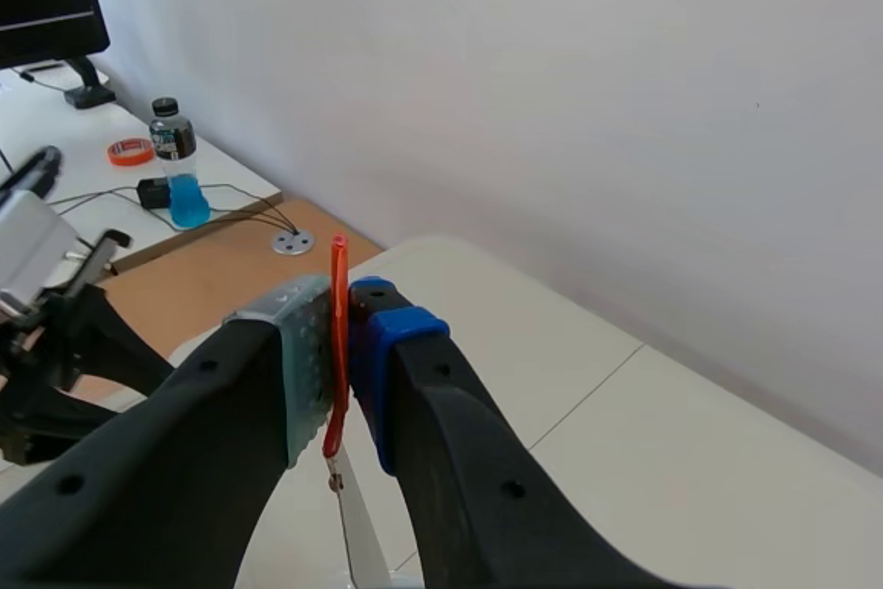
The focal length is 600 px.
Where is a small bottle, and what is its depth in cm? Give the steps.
Pixel: (172, 134)
Edge pixels: (165, 99), (192, 228)
Size in pixels = √((192 − 165)² + (228 − 99)²) = 132 px
Physical size ≈ 22.8 cm
Depth = focal length × physical size / size in pixels = 600 × 22.8 / 132 = 103.6 cm
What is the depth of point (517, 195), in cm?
79.6
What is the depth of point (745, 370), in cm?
67.3
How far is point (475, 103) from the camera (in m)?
0.774
